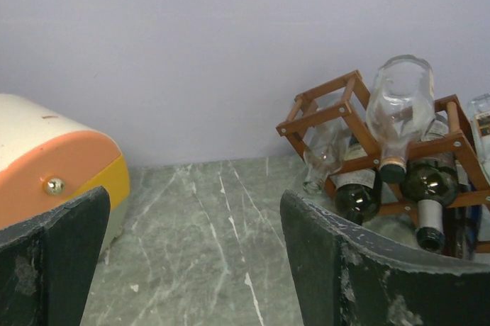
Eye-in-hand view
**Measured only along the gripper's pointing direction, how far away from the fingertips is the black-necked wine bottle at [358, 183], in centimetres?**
21 cm

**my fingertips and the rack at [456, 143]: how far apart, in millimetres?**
437 mm

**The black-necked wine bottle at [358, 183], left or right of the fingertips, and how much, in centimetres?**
26 cm to the right

